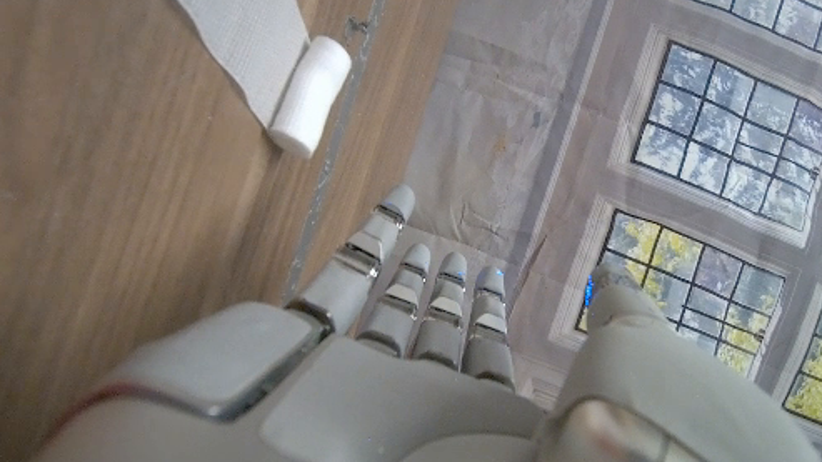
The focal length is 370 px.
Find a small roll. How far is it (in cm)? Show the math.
Pixel: (320, 74)
Edges: (288, 150), (334, 41)
Size in pixels = √((334 - 288)² + (150 - 41)²) = 118 px
Actual size ≈ 5.6 cm
Depth = focal length × actual size / size in pixels = 370 × 5.6 / 118 = 17.6 cm
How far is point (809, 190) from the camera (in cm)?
54.1
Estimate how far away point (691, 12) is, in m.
0.524
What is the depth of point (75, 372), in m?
0.119
